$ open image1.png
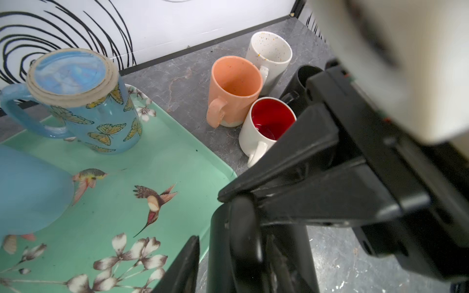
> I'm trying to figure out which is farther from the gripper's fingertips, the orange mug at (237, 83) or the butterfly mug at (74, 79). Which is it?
The orange mug
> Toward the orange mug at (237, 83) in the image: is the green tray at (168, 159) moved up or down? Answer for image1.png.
Up
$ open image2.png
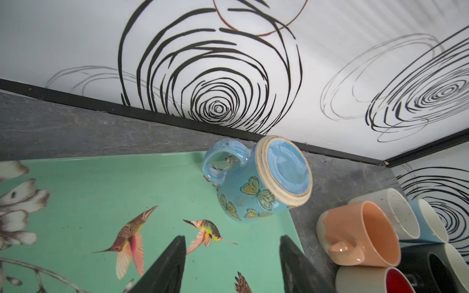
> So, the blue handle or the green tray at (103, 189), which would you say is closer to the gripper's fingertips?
The blue handle
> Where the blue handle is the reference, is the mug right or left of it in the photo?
Right
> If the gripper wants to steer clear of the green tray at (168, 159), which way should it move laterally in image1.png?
Right
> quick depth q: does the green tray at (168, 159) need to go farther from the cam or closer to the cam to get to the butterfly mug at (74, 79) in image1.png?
Closer
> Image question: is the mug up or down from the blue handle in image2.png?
Down
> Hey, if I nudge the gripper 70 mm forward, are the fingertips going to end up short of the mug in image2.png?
Yes
